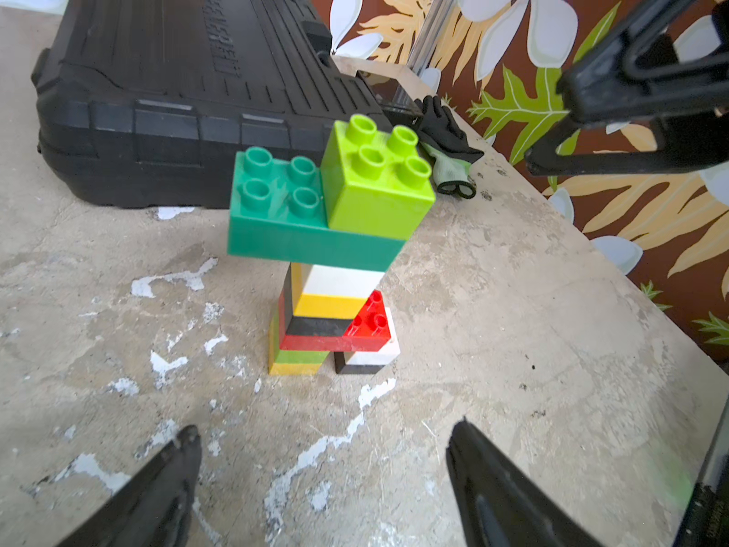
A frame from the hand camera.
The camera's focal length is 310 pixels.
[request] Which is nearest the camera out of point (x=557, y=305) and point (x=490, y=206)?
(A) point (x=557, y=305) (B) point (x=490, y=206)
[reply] (A)
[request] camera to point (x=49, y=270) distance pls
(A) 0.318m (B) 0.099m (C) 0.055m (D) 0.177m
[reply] (D)
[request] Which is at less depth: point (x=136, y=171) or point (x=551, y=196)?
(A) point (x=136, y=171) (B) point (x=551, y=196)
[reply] (A)
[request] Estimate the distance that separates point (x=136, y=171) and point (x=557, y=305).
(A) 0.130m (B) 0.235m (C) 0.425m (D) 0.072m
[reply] (C)
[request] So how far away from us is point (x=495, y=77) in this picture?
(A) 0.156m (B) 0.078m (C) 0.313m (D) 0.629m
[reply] (D)
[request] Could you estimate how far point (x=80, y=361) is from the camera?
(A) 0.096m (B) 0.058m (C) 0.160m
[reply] (C)
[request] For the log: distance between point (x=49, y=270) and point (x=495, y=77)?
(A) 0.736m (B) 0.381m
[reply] (A)
